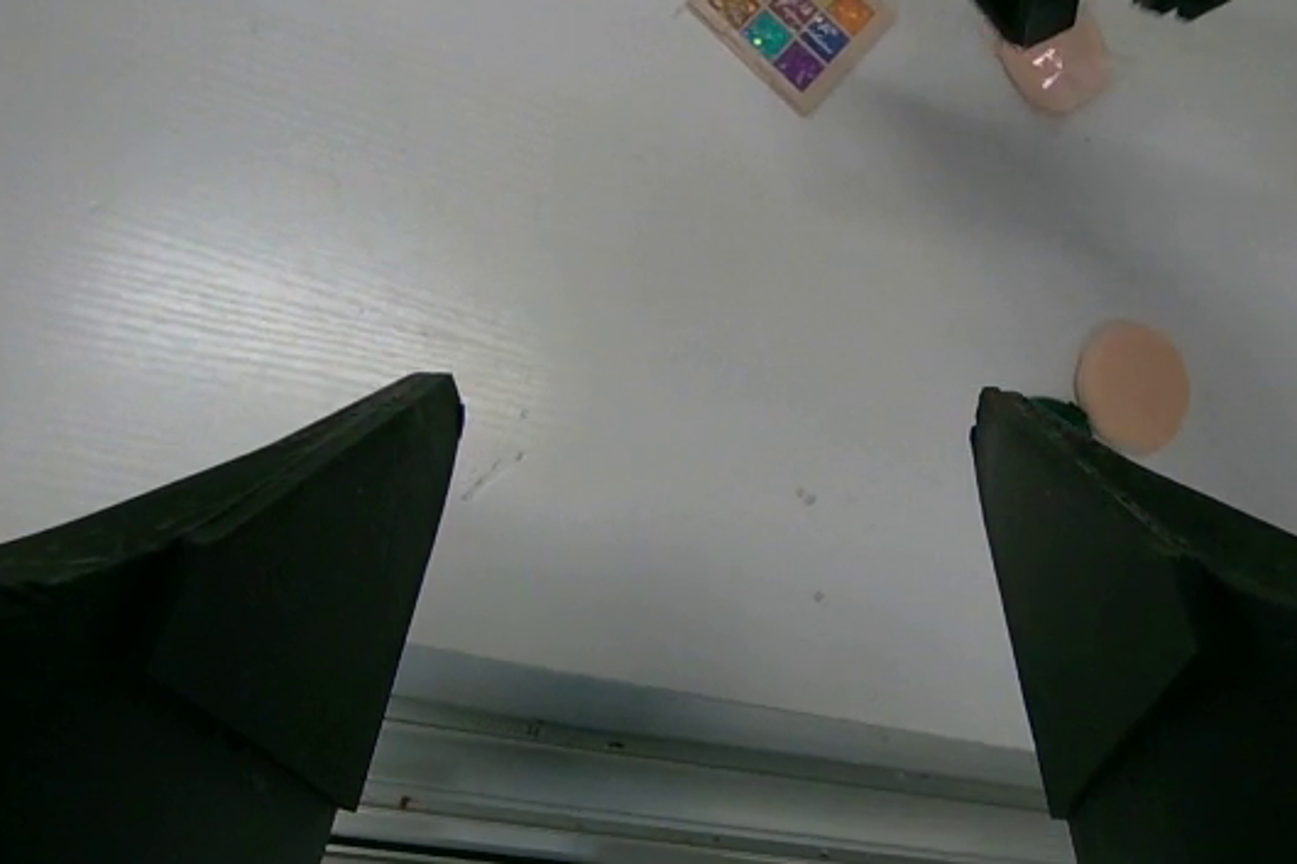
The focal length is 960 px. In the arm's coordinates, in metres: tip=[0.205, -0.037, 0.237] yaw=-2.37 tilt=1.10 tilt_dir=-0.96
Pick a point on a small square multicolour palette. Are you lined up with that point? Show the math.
Small square multicolour palette: at (801, 13)
Where the gripper would land if lowered straight down: (547, 453)
Error right in the image ≈ 0.100 m
Error up in the image ≈ 0.194 m
Image right, in the arm's axes = (cos(yaw), sin(yaw)) = (cos(-2.37), sin(-2.37)) = (-0.717, -0.697)
Image up, in the arm's axes = (-sin(yaw), cos(yaw)) = (0.697, -0.717)
Move = error right × image right + error up × image up = 0.100 × (-0.717, -0.697) + 0.194 × (0.697, -0.717) = (0.064, -0.209) m
Goal = tip + move = (0.205, -0.037) + (0.064, -0.209) = (0.269, -0.246) m
Length of the move = √(0.064² + (-0.209)²) = 0.219 m
Lined up (within 0.02 m)? 0.219 ≥ 0.02, so no
